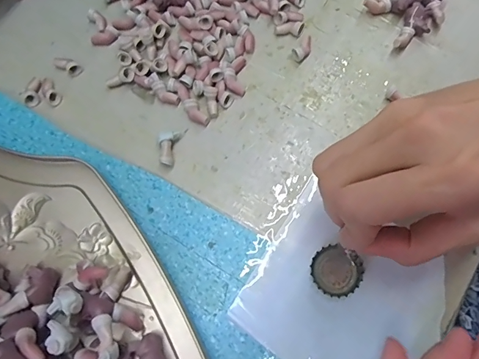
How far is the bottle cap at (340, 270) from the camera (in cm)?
21.6
